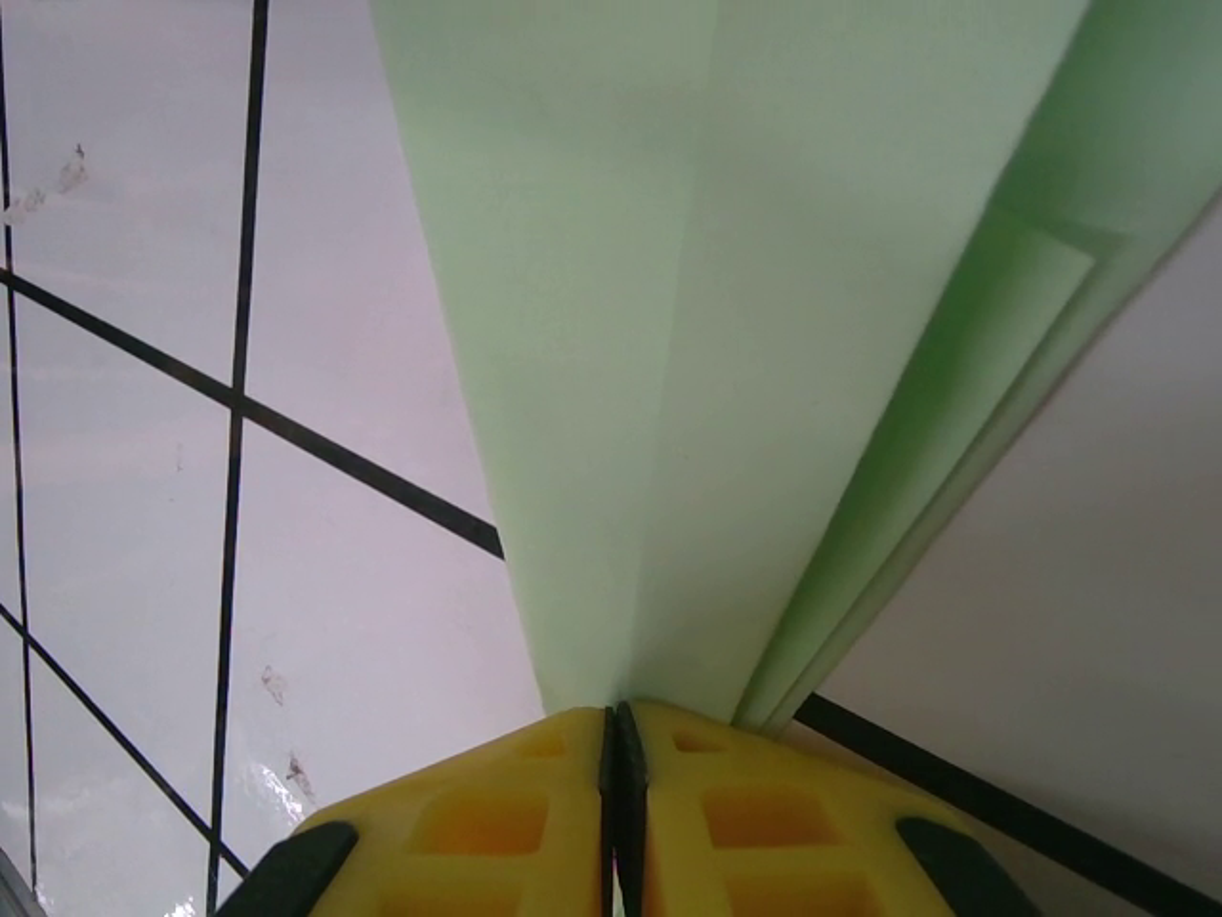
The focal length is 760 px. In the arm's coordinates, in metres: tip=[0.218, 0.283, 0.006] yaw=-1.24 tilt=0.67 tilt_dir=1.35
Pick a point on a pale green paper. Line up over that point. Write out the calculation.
Pale green paper: at (697, 237)
Where the gripper would land: (627, 745)
Gap right in the picture ≈ 0.013 m
Gap up in the picture ≈ 0.059 m
Picture right, in the arm's axes = (cos(yaw), sin(yaw)) = (cos(-1.24), sin(-1.24)) = (0.325, -0.946)
Picture up, in the arm's axes = (-sin(yaw), cos(yaw)) = (0.946, 0.325)
Move = gap right · picture right + gap up · picture up = 0.013 · (0.325, -0.946) + 0.059 · (0.946, 0.325) = (0.060, 0.007) m
New position = tip + move = (0.218, 0.283) + (0.060, 0.007) = (0.278, 0.290) m
Distance to move = √(0.060² + 0.007²) = 0.060 m
Lined up before moving (within 0.02 m)? 0.060 ≥ 0.02, so no
